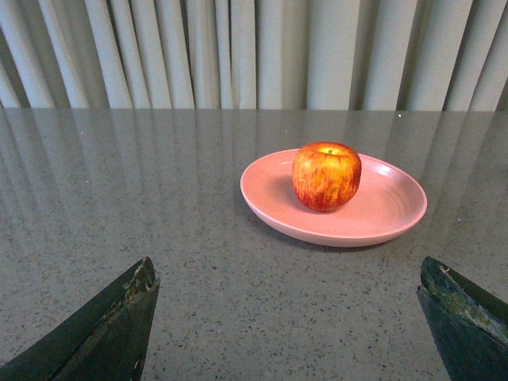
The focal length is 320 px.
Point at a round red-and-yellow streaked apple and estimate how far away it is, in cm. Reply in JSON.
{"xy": [327, 167], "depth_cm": 29.3}
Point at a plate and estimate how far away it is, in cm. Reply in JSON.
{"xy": [389, 204], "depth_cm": 34.2}
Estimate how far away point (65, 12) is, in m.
0.61
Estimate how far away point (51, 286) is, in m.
0.24
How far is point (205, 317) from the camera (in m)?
0.22
